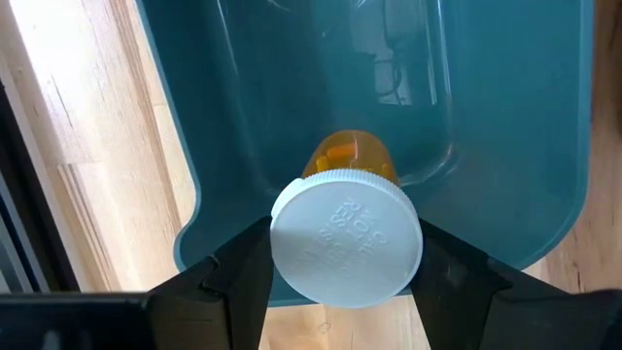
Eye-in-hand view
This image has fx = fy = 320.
> How far into the scene is the spot at pixel column 600, row 232, counting from the camera? A rough figure will do. Write numbers in words.
eighteen centimetres
> Which is the more faraway one, the spot at pixel column 313, row 243 or the spot at pixel column 479, row 100?
the spot at pixel column 479, row 100
> How much distance separates the camera from the spot at pixel column 273, row 124? A rough figure will do. Write numbers in words.
eighteen centimetres
> does the spot at pixel column 343, row 280 sit closer to the lens than the spot at pixel column 165, row 70 does
Answer yes or no.
yes
> Find the distance between the spot at pixel column 263, row 232 and the camera. A rough figure will do. Write numbers in words.
nine centimetres
> The spot at pixel column 273, row 124 is how far from the spot at pixel column 165, row 70? A rough figure will do. Write numbers in words.
six centimetres
